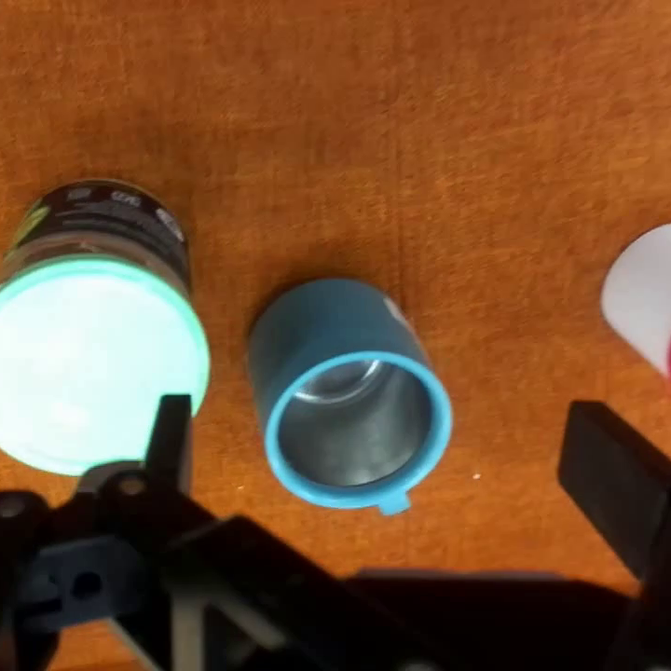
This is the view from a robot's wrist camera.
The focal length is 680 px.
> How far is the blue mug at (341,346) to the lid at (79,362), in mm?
109
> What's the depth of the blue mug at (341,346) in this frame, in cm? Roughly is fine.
29
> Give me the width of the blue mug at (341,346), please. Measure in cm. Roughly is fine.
8
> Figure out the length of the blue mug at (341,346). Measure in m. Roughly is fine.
0.11
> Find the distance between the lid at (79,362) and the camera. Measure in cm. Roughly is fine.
24
